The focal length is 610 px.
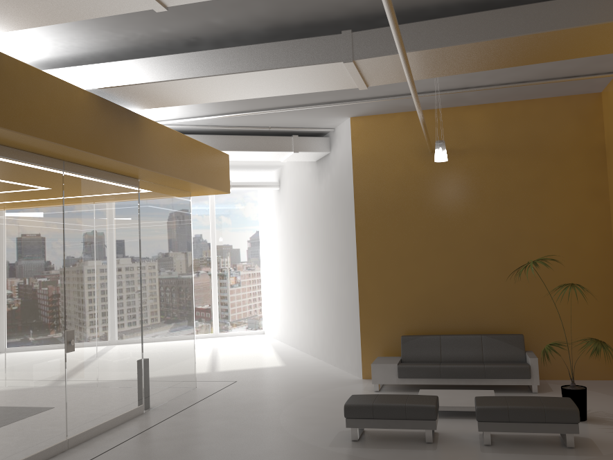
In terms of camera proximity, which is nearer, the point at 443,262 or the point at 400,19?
the point at 400,19

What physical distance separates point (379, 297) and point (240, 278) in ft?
27.3

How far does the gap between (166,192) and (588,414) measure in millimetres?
6632

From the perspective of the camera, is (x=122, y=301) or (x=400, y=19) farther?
(x=122, y=301)

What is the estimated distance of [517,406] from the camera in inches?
251

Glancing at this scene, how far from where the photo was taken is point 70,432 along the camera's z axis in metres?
7.00

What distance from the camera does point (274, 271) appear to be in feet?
54.7

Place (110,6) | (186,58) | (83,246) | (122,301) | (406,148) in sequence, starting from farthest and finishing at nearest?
(406,148)
(122,301)
(83,246)
(186,58)
(110,6)

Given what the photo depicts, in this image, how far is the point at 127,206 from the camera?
845cm

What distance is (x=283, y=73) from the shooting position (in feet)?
21.6

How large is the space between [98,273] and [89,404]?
1.57m

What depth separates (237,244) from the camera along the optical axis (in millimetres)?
18146

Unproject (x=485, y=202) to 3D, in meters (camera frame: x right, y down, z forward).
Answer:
(2.94, -0.45, 10.06)

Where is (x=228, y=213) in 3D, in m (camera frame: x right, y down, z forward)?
(-2.29, -0.48, 18.13)

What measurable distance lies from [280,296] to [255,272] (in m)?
2.32

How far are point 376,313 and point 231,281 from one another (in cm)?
832

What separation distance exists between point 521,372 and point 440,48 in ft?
16.4

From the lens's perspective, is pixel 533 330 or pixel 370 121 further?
pixel 370 121

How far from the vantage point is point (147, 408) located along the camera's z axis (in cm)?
869

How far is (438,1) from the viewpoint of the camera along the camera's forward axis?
6.06 meters

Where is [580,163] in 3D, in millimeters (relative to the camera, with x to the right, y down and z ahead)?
(4352, -1050, 9739)

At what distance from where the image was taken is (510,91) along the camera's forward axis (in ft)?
31.1

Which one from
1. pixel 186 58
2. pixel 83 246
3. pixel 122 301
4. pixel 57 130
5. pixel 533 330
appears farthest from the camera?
pixel 533 330
